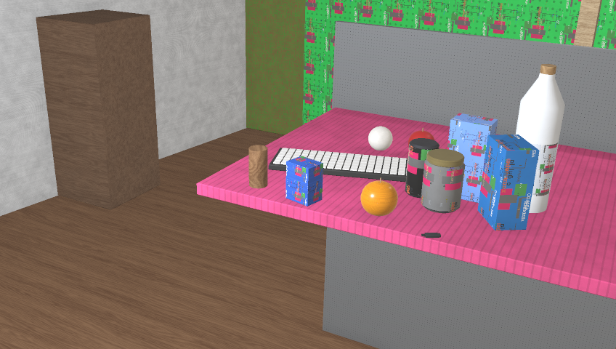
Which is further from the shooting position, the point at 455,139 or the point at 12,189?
the point at 12,189

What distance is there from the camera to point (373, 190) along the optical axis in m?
1.335

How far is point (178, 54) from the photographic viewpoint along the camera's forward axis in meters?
4.017

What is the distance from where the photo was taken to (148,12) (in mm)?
3750

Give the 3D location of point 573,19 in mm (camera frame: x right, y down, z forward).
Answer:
(1340, -783, 3290)

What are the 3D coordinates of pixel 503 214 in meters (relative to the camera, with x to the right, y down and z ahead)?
(0.391, 0.079, 1.305)

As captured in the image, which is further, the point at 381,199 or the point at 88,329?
the point at 88,329

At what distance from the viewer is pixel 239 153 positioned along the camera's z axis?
422.7 cm

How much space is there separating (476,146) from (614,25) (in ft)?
7.282

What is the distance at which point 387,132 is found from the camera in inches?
67.60

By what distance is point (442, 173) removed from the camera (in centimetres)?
135.1

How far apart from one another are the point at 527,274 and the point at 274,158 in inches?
27.06

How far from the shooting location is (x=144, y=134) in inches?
138.03

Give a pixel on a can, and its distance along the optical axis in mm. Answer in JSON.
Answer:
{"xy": [418, 164], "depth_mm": 1431}

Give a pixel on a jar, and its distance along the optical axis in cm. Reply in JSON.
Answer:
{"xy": [442, 180], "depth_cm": 135.6}

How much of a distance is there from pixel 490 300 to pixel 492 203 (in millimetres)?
871

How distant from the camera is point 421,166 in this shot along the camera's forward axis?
1429 millimetres

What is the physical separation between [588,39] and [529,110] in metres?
1.662

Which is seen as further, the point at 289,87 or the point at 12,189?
the point at 289,87
